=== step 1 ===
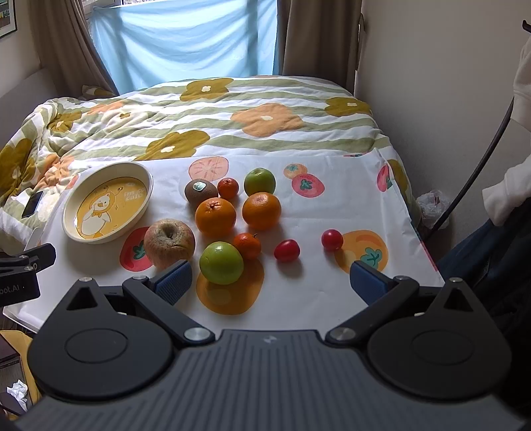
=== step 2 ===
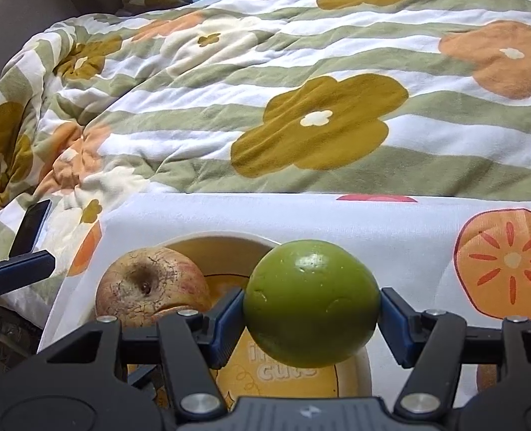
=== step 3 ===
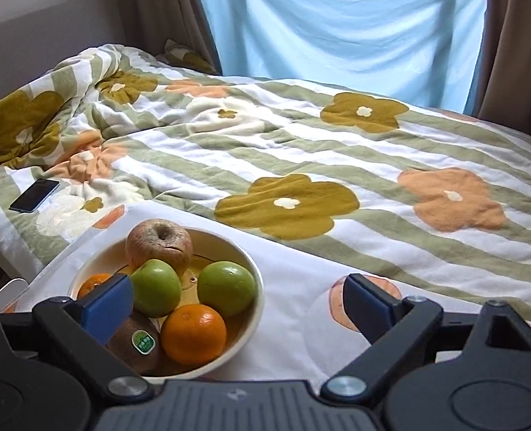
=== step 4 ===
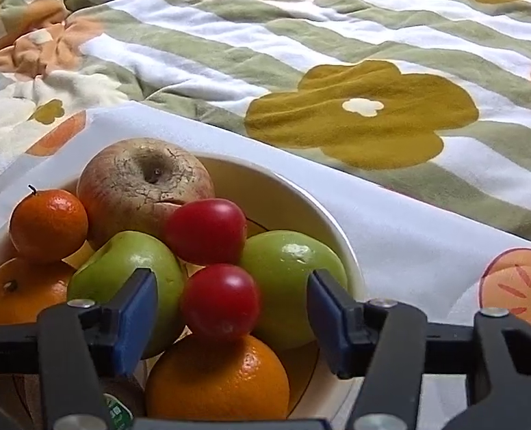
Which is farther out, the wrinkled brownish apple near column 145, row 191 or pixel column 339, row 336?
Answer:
wrinkled brownish apple near column 145, row 191
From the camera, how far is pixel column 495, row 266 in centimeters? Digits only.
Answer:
27.9
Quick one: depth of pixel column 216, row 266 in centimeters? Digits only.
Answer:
19.7
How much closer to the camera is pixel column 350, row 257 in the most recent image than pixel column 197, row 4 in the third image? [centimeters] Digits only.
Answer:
126.7
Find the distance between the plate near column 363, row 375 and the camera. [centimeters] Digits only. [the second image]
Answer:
16.5
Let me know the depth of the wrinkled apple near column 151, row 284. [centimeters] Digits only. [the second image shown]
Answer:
20.2
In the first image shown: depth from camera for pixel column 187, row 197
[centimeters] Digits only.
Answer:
40.1
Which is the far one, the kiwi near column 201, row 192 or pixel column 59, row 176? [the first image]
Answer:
pixel column 59, row 176
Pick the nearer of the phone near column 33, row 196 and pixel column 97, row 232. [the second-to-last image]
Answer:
pixel column 97, row 232
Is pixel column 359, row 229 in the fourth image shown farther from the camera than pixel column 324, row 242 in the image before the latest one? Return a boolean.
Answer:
false
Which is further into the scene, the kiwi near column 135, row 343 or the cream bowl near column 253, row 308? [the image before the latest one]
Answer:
cream bowl
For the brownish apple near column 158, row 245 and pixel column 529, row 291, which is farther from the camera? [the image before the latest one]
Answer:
pixel column 529, row 291
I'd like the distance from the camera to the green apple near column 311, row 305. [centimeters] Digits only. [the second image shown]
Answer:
11.7
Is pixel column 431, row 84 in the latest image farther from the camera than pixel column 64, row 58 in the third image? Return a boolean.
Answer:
false
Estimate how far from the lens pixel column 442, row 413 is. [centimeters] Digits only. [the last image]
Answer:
22.3
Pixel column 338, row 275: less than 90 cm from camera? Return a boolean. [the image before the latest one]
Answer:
true
